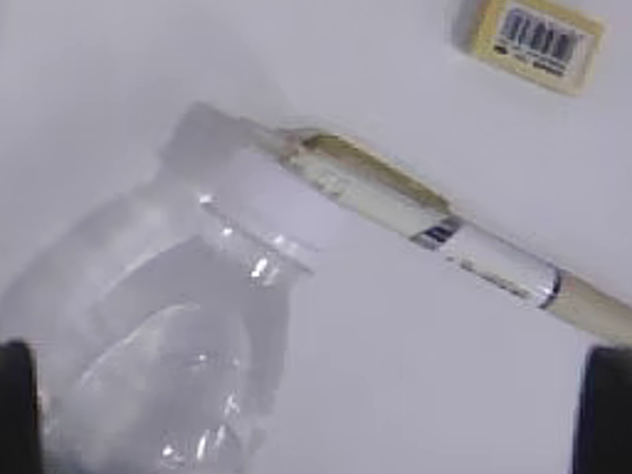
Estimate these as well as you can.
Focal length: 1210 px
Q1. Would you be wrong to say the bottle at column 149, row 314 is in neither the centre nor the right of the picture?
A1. No.

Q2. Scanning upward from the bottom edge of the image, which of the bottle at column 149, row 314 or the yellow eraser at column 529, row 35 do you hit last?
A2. The yellow eraser.

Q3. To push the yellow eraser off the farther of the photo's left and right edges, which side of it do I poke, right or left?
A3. Right.

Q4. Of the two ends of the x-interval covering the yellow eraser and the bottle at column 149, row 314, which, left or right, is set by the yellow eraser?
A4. Right.

